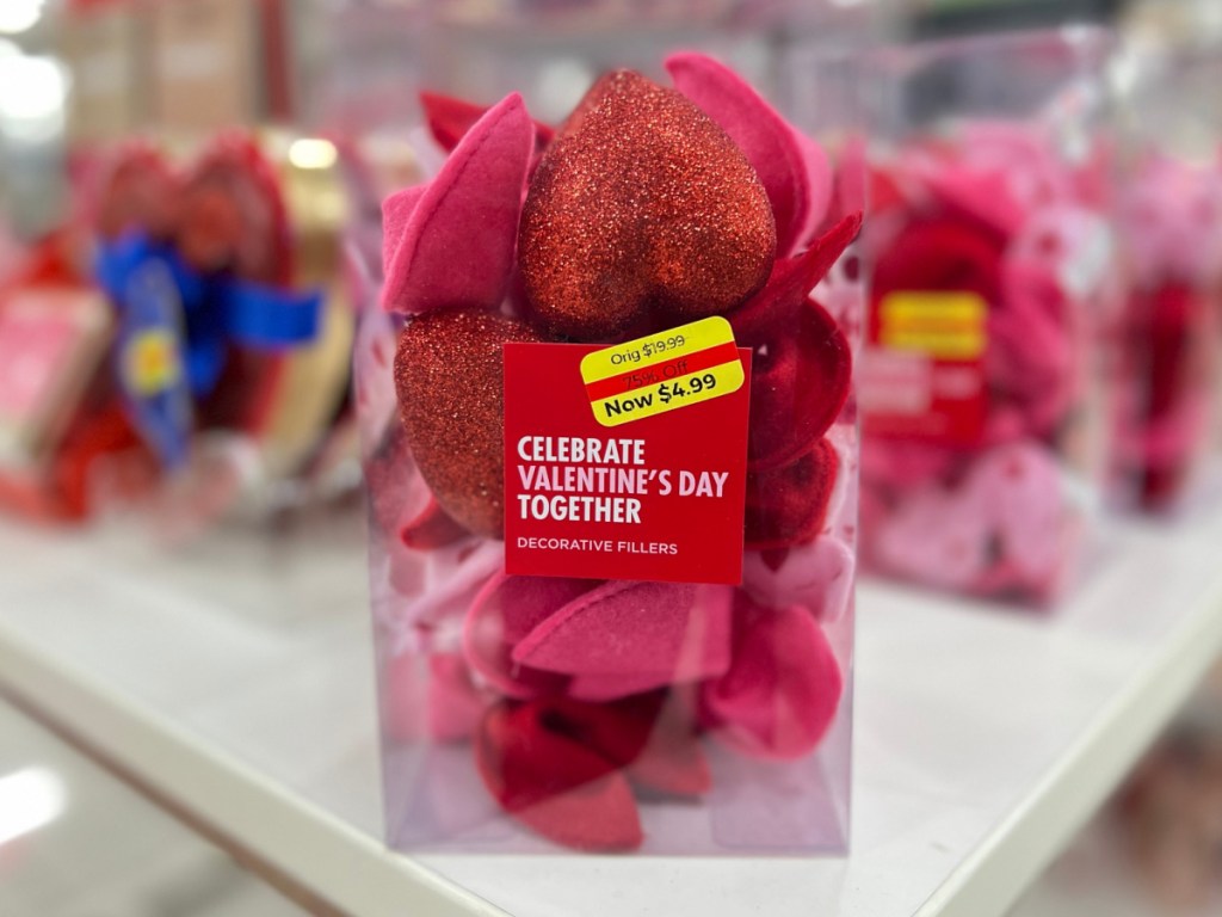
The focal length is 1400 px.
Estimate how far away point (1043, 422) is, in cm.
46.7
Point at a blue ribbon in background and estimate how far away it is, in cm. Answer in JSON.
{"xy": [189, 333], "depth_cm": 51.6}
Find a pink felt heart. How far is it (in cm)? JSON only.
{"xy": [463, 220], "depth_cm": 28.2}
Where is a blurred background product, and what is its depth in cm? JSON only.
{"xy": [988, 311], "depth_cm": 46.1}
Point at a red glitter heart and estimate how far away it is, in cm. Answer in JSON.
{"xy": [643, 217], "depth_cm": 28.0}
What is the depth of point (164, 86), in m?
0.686
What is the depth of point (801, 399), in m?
0.292
